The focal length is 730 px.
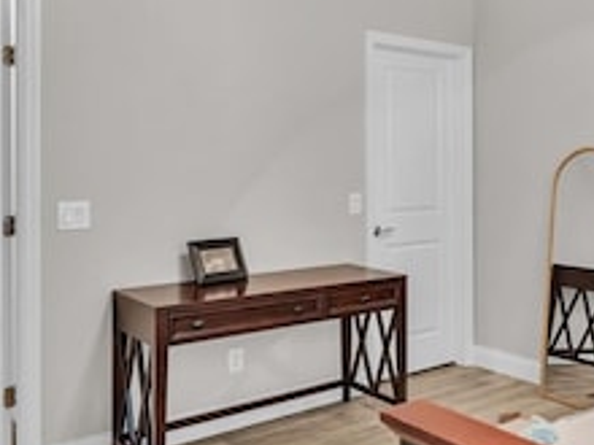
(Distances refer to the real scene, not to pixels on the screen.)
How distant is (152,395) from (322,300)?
2.76 ft

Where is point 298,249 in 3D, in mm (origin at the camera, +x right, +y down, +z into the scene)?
(44, 142, 4145)

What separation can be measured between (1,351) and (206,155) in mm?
1220

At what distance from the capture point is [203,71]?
382 cm

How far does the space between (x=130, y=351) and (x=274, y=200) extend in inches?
39.7

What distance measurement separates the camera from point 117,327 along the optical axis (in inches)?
144

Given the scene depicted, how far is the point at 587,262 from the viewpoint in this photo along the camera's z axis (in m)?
3.92

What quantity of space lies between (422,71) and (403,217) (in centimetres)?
95

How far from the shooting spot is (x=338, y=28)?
13.7ft

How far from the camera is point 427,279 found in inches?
184

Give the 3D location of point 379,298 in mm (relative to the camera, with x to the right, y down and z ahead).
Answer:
(445, 387, 3802)

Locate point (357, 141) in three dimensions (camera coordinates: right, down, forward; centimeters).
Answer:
(38, -47, 428)

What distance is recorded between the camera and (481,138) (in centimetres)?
463

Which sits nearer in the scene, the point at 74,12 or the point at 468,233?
the point at 74,12

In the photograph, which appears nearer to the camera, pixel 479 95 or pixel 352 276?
pixel 352 276

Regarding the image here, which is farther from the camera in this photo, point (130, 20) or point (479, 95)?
point (479, 95)

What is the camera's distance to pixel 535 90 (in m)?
4.20

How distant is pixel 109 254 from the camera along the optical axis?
3.66 metres

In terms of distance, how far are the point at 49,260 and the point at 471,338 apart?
2541 mm

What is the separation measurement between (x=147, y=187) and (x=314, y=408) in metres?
1.50

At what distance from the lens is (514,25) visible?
4.34m
